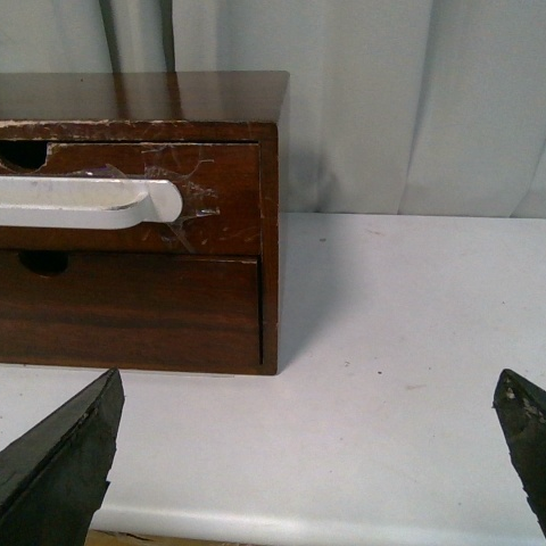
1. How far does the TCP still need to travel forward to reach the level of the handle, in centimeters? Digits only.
21.6
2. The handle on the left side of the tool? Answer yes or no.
Yes
